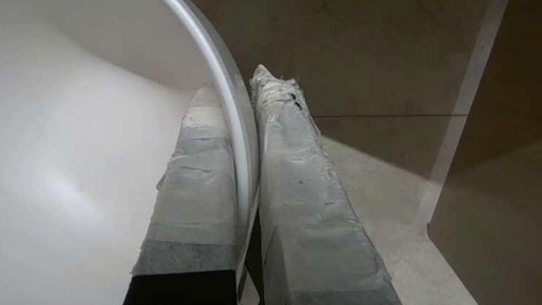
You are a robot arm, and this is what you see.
Of the two, pixel <512, 291> and pixel <304, 76>, the one nearest the camera is pixel <512, 291>.
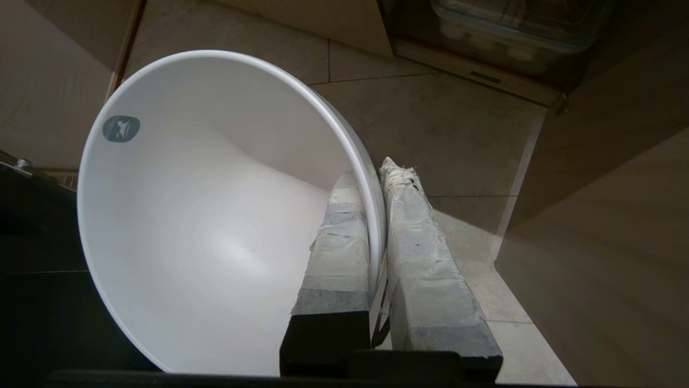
Of the two, pixel <506, 73> and the dish at <204, 226>, the one nearest the camera is the dish at <204, 226>.
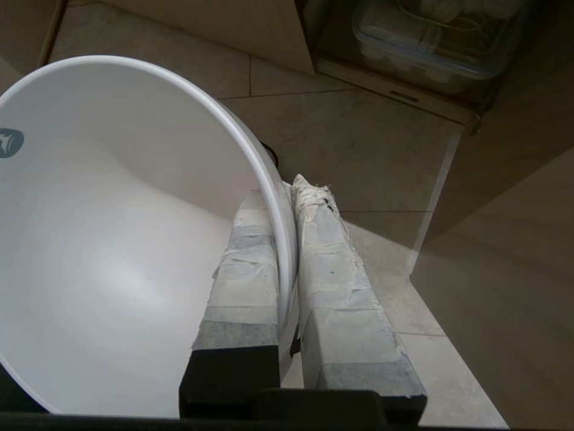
Of the two, pixel <225, 20> and the dish at <95, 239>, the one nearest the camera is the dish at <95, 239>.
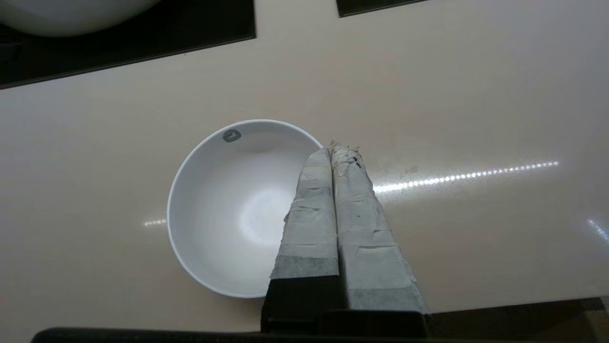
Of the two, pixel <539, 38> and pixel <218, 173>, the one nearest the camera is pixel <218, 173>.
